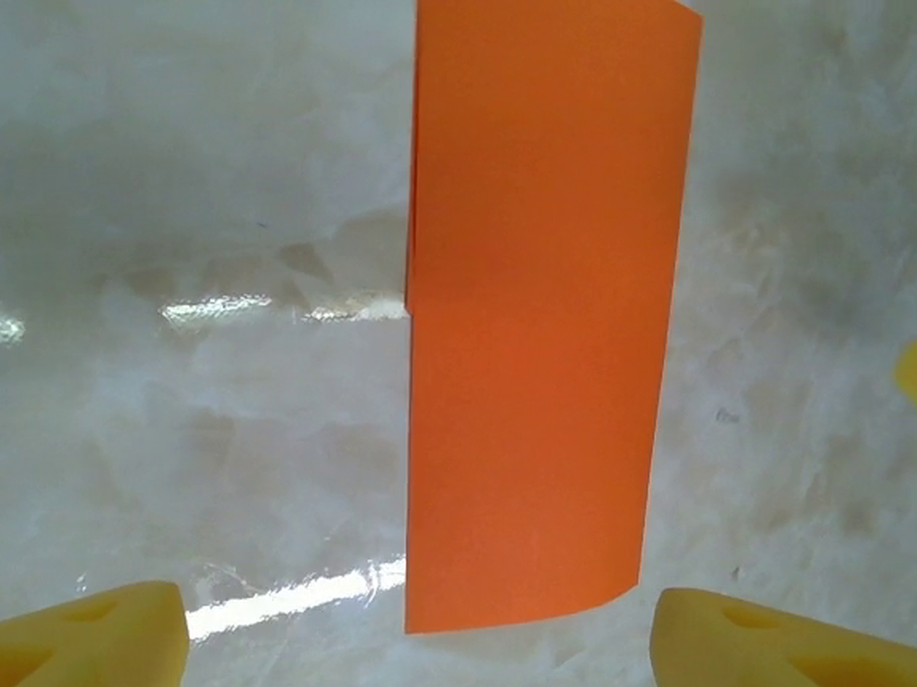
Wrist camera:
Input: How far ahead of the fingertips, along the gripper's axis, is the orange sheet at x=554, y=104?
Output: 5.4 inches from the fingertips.
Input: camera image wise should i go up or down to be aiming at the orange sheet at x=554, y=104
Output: Move up in the image.
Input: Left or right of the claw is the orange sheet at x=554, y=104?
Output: Right for the orange sheet at x=554, y=104.
